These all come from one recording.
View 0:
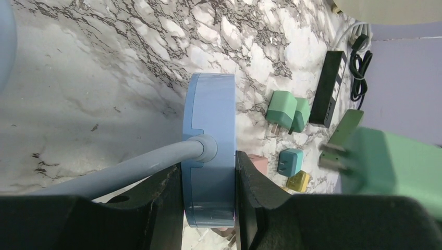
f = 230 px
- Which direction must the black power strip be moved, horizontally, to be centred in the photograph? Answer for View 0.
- left
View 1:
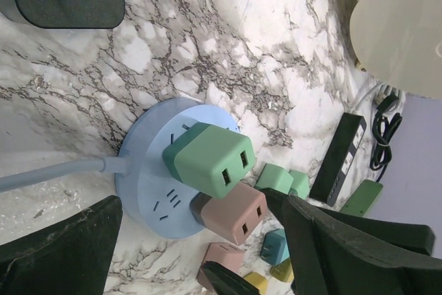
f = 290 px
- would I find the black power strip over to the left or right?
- right
